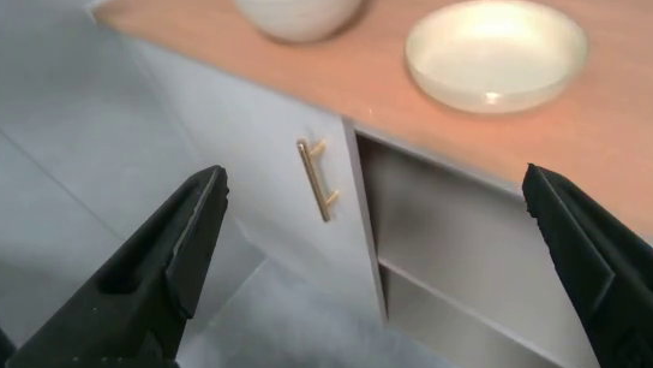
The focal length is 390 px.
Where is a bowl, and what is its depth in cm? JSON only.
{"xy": [298, 4], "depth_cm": 32.8}
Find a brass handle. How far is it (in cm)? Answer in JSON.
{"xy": [309, 152], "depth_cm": 42.4}
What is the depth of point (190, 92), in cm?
54.3
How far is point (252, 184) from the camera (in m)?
0.68
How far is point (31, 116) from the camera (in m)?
0.55
